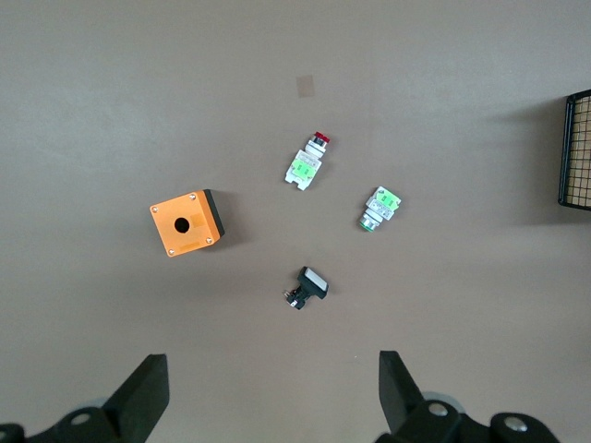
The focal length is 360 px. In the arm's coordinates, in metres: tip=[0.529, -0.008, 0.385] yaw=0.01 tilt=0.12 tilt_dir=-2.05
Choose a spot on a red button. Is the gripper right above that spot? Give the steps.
Red button: pixel (305, 161)
Where the gripper would land: (306, 215)
Offset right in the image ≈ 0.001 m
Offset up in the image ≈ 0.082 m
Image right, in the arm's axes = (cos(yaw), sin(yaw)) = (cos(0.01), sin(0.01)) = (1.000, 0.010)
Image up, in the arm's axes = (-sin(yaw), cos(yaw)) = (-0.010, 1.000)
Move = offset right × image right + offset up × image up = 0.001 × (1.000, 0.010) + 0.082 × (-0.010, 1.000) = (0.000, 0.082) m
Target = tip + move = (0.529, -0.008) + (0.000, 0.082) = (0.529, 0.074) m
Length of the move = √(0.000² + 0.082²) = 0.082 m
Lined up (within 0.02 m)? 0.082 ≥ 0.02, so no
